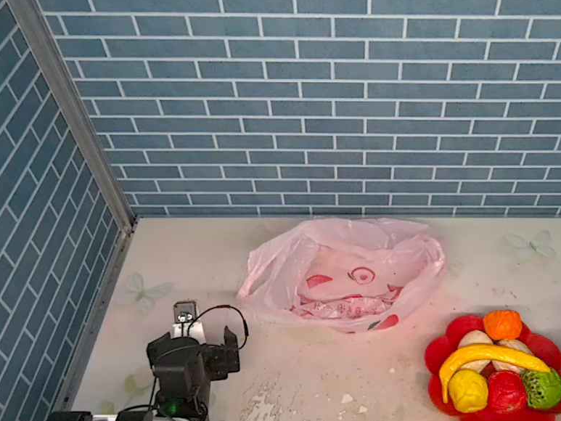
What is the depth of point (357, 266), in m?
1.144
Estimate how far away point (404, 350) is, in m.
1.016
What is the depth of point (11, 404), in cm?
85.8
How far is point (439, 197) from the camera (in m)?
1.235
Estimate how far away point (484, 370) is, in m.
0.958
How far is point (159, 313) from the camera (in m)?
1.072
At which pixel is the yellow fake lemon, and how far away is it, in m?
(469, 390), 0.897 m
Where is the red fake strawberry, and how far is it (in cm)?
(506, 393), 89.4 cm
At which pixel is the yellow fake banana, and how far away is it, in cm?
(486, 352), 91.0 cm
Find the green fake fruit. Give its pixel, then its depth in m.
(544, 390), 0.886 m
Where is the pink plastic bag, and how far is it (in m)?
(347, 274), 1.131 m
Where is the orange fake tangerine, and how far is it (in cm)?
(501, 324), 94.7 cm
